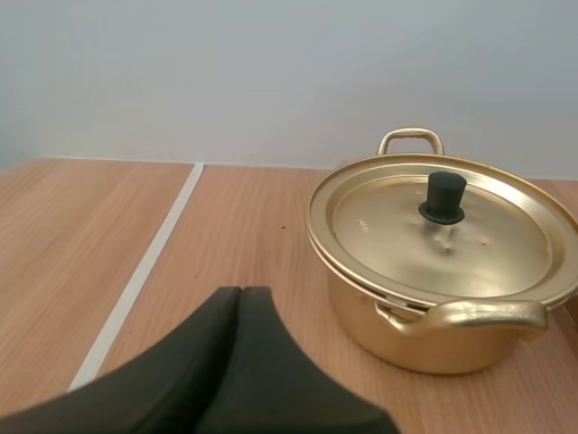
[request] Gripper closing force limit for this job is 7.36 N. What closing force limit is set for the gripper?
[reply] The gripper closing force limit is 7.36 N.
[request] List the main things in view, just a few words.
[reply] Lidded gold pot, wood-look tabletop, white strip, dark gripper fingers, pale wall
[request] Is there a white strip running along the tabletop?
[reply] Yes, a white strip runs along the tabletop on the left side.
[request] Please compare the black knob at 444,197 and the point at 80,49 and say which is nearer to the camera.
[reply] the black knob at 444,197
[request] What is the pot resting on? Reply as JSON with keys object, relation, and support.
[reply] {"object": "pot", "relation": "on", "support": "wooden table"}
